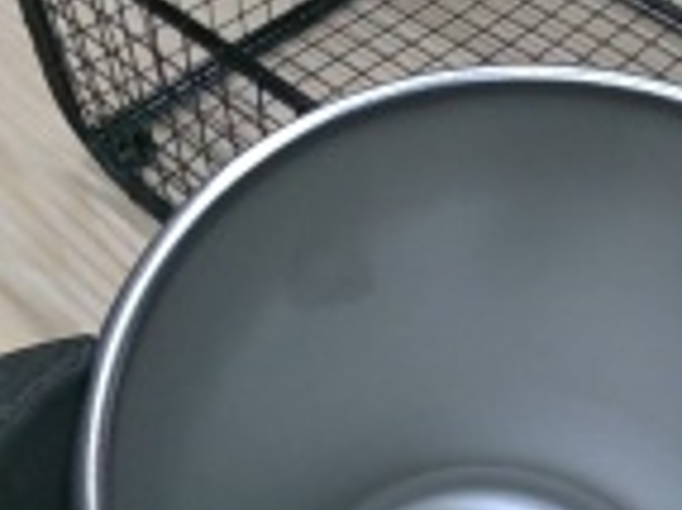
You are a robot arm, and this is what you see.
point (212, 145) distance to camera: 364 millimeters
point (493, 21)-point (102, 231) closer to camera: point (102, 231)
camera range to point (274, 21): 398 millimeters
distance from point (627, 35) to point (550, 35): 29 millimeters
